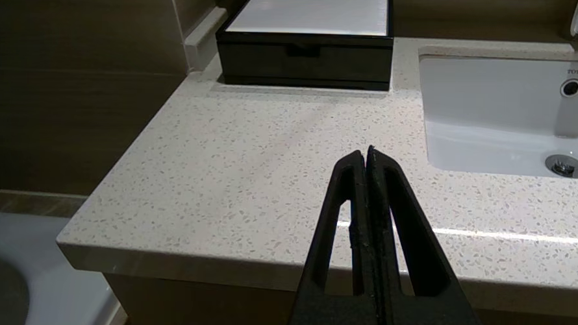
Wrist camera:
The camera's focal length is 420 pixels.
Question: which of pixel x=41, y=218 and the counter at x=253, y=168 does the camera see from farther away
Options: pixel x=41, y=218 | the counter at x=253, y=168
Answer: pixel x=41, y=218

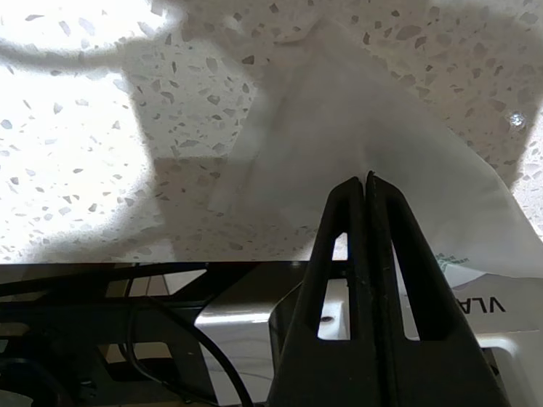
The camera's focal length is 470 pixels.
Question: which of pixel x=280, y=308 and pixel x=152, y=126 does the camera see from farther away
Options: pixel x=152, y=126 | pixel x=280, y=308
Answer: pixel x=280, y=308

